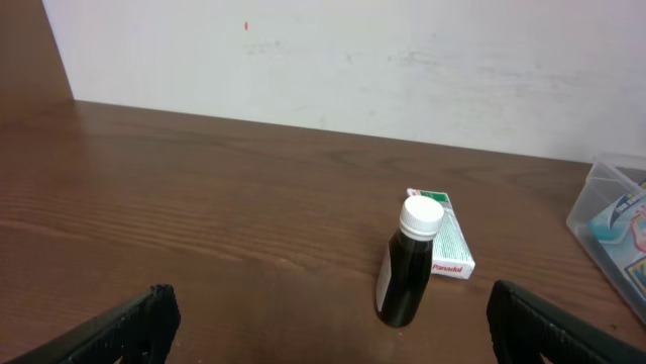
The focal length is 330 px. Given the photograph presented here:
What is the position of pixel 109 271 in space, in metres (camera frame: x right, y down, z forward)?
(-0.202, 0.083, 0.303)

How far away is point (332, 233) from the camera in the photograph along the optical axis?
0.38m

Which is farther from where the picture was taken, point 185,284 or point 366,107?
point 366,107

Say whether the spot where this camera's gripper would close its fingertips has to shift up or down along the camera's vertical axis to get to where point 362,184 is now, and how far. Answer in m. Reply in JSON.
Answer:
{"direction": "up", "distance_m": 0.031}

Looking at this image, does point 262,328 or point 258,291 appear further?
point 258,291

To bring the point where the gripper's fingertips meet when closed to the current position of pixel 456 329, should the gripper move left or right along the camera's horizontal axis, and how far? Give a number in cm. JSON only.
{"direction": "right", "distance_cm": 11.5}

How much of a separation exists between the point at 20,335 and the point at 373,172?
16.53 inches

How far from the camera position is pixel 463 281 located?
1.087ft

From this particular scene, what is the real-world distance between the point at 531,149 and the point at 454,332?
45.7cm

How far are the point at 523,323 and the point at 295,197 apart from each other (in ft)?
1.19

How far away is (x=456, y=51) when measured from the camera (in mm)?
523

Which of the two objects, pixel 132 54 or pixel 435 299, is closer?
pixel 435 299

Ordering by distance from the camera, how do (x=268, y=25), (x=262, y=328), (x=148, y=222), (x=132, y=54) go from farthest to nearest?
(x=132, y=54), (x=268, y=25), (x=148, y=222), (x=262, y=328)

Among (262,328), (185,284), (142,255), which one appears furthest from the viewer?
(142,255)

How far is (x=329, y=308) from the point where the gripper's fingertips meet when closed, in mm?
210

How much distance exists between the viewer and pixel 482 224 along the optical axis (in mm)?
415

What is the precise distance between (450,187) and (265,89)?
35.9 centimetres

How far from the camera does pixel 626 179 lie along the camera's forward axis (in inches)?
13.32

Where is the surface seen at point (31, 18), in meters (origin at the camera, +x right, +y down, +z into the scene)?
(-0.496, -0.276, 0.548)

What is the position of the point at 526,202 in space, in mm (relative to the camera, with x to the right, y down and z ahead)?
(289, 29, 469)

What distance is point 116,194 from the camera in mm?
403

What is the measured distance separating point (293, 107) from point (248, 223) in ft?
0.97

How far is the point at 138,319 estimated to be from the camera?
77mm

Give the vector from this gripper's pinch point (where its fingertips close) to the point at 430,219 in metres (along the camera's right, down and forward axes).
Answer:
(0.075, -0.007, 0.137)

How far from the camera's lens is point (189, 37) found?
1.835 feet

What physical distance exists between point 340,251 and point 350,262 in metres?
0.02

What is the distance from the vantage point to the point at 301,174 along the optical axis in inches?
19.02
